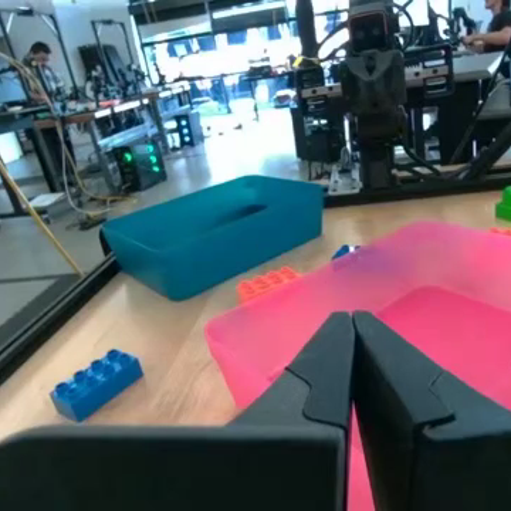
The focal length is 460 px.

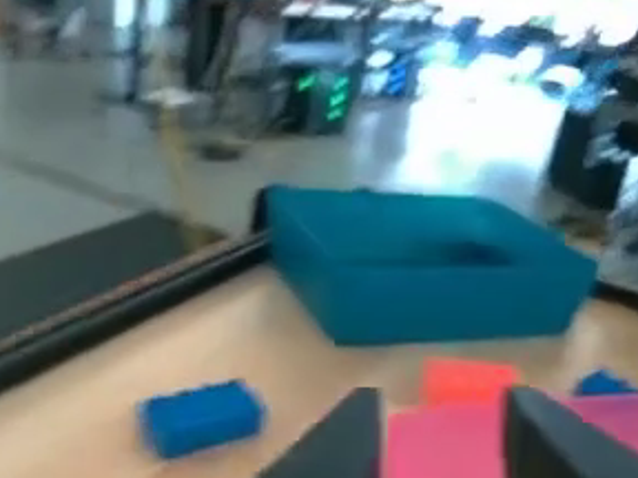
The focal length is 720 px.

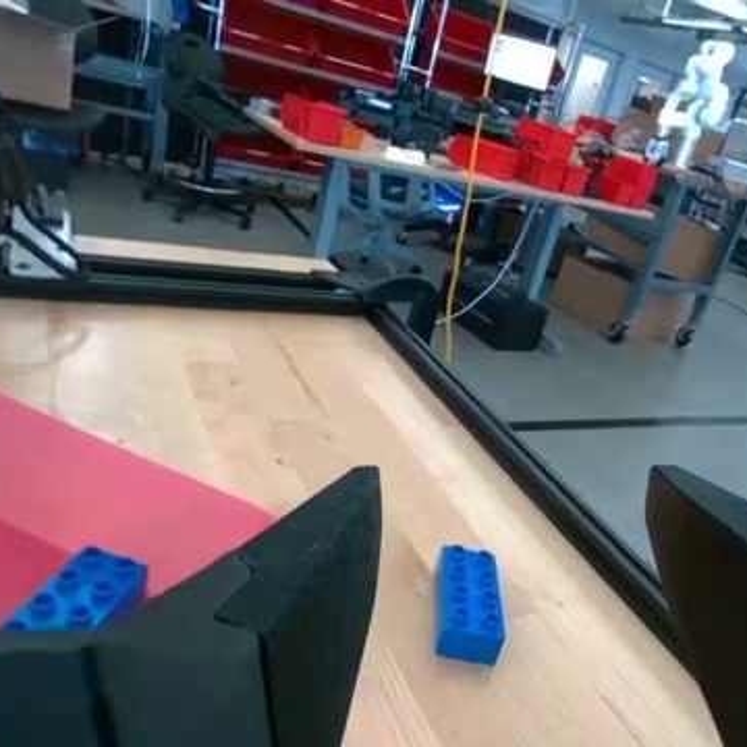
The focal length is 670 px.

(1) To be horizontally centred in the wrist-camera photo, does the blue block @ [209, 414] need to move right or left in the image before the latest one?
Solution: Right.
